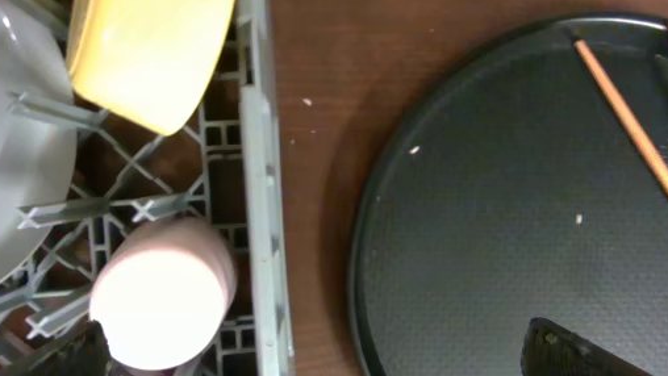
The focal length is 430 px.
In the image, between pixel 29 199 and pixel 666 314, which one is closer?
pixel 29 199

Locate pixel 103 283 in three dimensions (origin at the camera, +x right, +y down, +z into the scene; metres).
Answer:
(-0.101, 0.042, 0.181)

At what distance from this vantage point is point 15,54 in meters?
0.236

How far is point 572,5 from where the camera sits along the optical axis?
317 mm

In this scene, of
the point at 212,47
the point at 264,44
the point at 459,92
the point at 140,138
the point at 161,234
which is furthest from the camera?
the point at 459,92

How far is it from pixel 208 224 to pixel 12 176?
0.365 ft

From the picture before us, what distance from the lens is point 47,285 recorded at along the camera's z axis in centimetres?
26.9

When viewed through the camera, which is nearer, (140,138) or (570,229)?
(140,138)

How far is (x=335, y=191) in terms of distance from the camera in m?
0.299

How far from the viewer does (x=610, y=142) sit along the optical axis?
1.042 ft

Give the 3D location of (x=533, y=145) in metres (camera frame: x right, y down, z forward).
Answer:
(0.143, -0.031, 0.311)

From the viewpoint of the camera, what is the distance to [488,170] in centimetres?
30.7

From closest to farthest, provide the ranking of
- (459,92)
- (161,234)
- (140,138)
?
(161,234) → (140,138) → (459,92)

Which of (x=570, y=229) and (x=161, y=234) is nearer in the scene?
(x=161, y=234)

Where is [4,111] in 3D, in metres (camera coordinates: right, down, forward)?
(-0.186, -0.043, 0.233)

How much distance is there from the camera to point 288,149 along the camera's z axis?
0.295 meters

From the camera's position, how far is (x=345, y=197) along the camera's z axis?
0.984ft

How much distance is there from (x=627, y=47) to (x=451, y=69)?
0.440 feet

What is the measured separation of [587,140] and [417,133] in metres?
0.127

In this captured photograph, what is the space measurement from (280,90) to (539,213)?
20.5 centimetres

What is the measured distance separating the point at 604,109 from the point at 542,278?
0.429ft

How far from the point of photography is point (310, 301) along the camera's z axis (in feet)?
0.978

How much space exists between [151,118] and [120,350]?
0.104m
